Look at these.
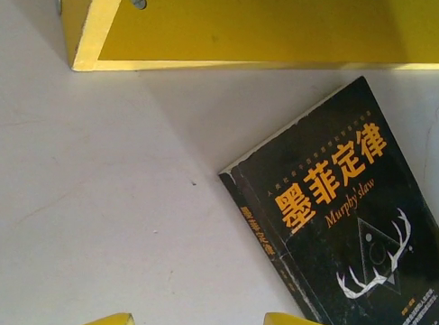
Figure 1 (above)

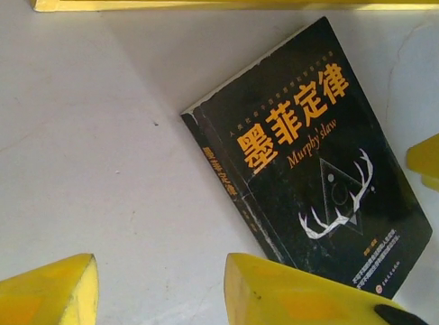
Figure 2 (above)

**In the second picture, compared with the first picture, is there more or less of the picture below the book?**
More

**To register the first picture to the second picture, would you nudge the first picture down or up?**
Up

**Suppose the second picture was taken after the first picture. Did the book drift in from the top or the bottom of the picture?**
The bottom

